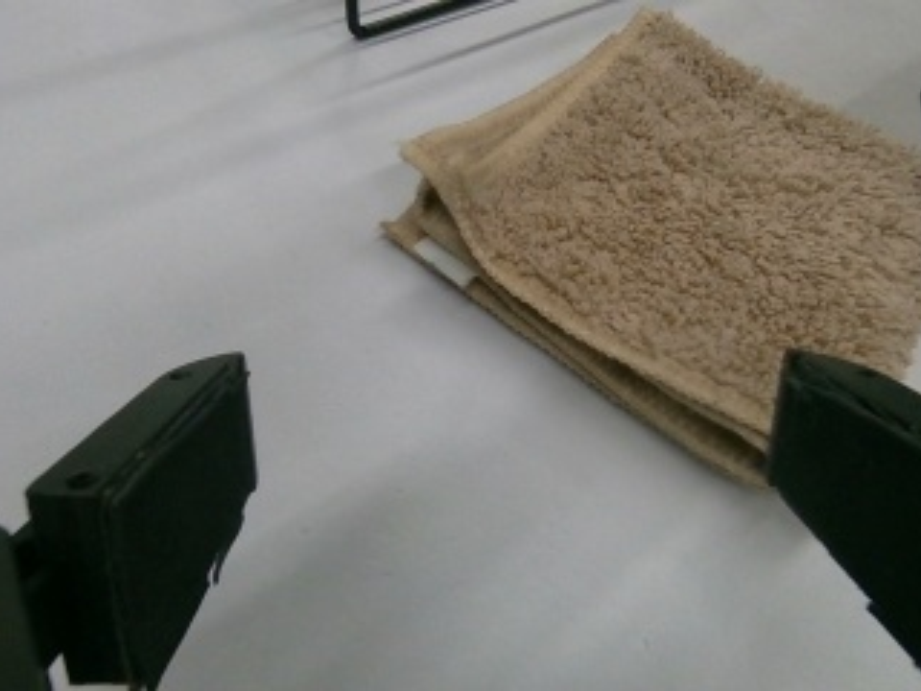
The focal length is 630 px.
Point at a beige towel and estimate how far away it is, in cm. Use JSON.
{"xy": [689, 226], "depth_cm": 16.5}
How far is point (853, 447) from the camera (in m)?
0.078
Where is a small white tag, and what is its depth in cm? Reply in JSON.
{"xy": [427, 249], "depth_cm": 16.7}
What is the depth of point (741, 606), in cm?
12.7
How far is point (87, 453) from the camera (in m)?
0.067
